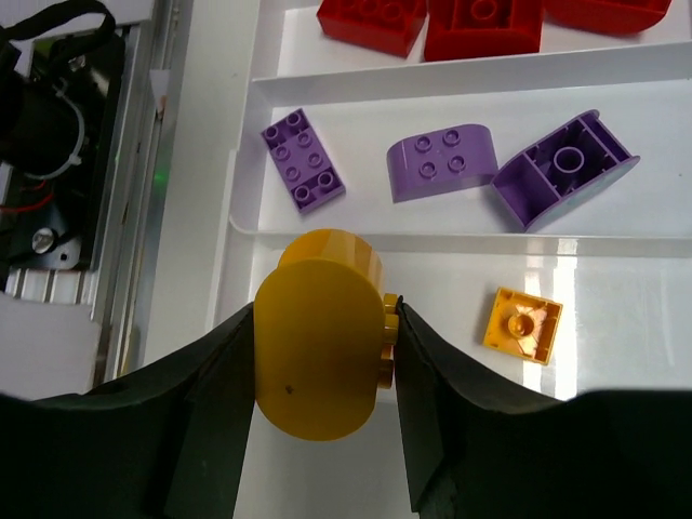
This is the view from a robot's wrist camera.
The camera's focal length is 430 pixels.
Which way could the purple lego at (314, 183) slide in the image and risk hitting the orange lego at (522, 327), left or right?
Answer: Right.
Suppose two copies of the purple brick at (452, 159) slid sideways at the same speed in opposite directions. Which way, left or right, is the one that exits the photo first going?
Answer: Right.
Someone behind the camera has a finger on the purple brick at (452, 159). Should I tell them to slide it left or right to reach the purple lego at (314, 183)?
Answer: Left.
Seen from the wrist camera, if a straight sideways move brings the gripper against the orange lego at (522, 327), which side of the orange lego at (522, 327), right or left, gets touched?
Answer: Left.
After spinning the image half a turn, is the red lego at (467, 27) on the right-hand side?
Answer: No.
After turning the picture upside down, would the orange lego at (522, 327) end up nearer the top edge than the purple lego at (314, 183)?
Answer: Yes.
